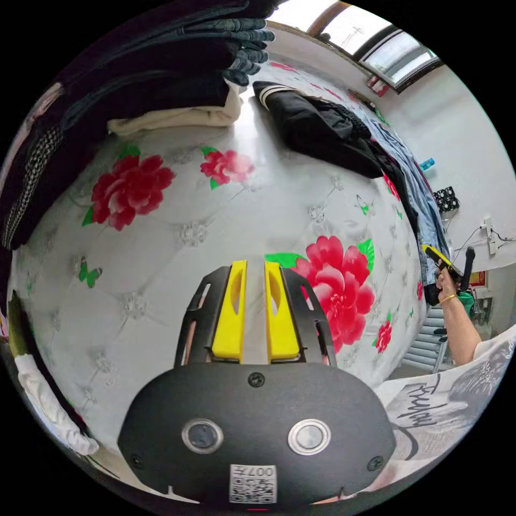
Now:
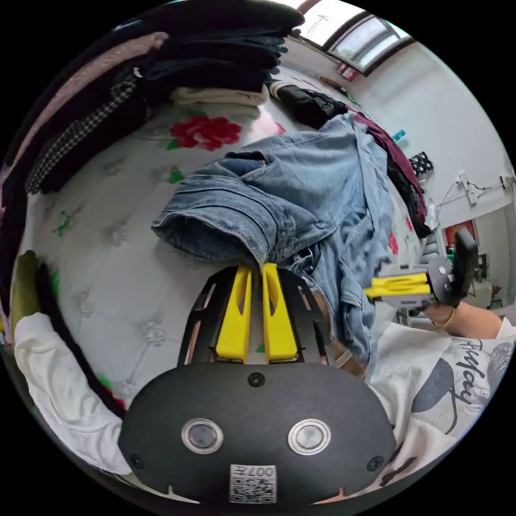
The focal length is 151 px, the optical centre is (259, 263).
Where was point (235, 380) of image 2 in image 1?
on the gripper
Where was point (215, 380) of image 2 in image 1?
on the gripper
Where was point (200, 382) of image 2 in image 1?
on the gripper
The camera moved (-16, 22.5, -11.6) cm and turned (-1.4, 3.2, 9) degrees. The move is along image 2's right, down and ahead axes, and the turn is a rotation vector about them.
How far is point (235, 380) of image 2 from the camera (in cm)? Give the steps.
Same point in image 1: it moves with the camera, so can't triangulate
Estimated depth ≈ 4.6 cm
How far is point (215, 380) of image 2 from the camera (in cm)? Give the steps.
Same point in image 1: it moves with the camera, so can't triangulate
Estimated depth ≈ 4.5 cm
